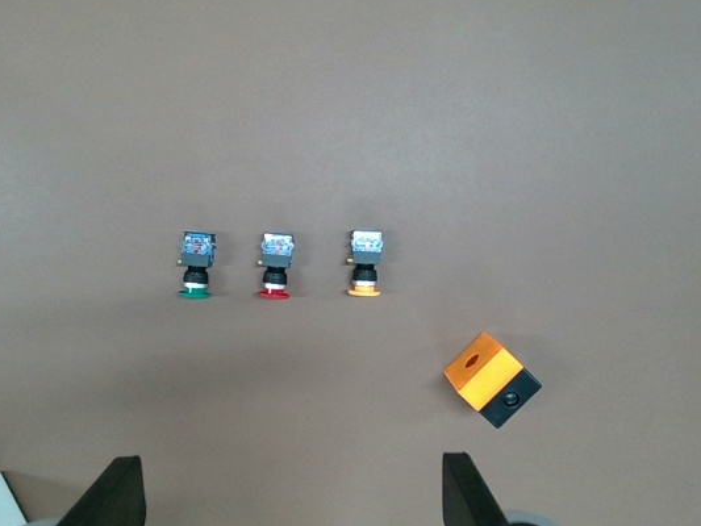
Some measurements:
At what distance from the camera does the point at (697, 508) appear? Seen from the camera, the point at (697, 508) lies at a depth of 68.6 centimetres.
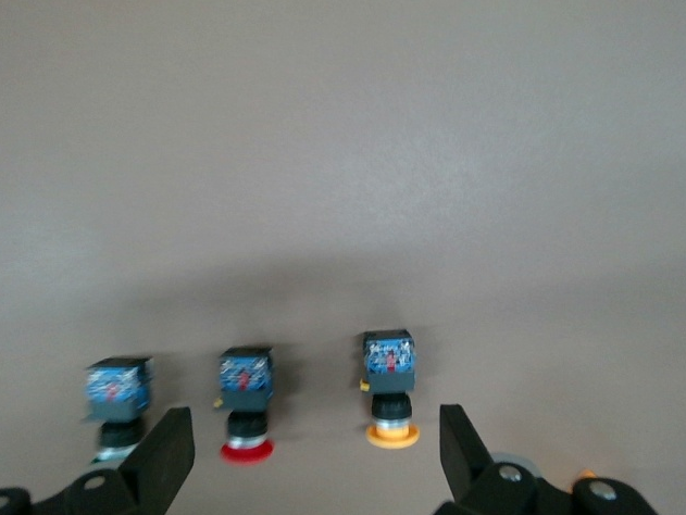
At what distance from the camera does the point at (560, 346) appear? Seen from the camera, the point at (560, 346) lies at a depth of 32.7 centimetres.
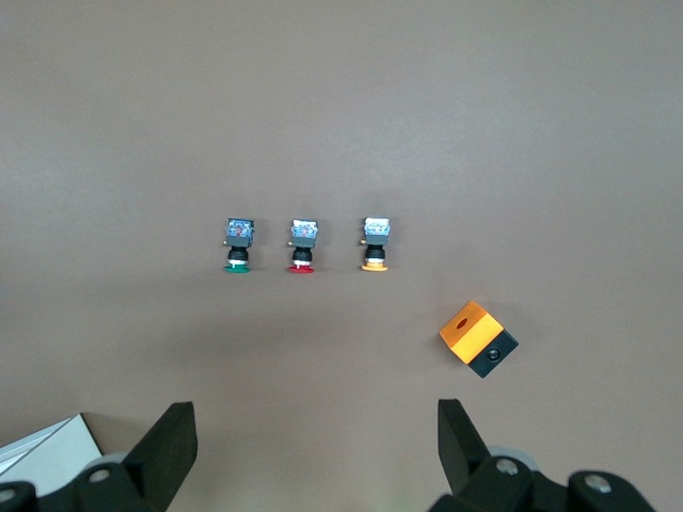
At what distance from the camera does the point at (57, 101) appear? Seen from the camera, the point at (57, 101) lies at a depth of 59.8 centimetres.
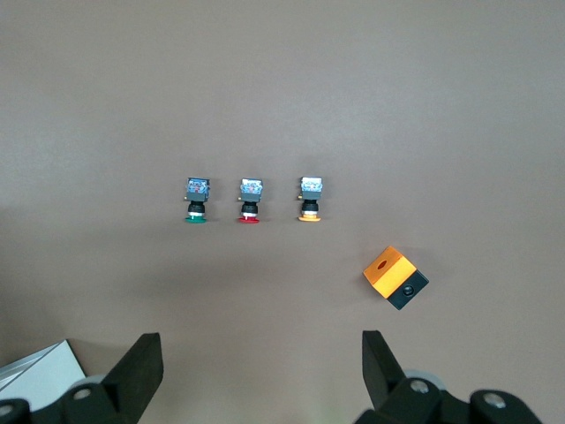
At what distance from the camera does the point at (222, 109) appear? Seen from the camera, the point at (222, 109) lies at a depth of 60.1 centimetres.
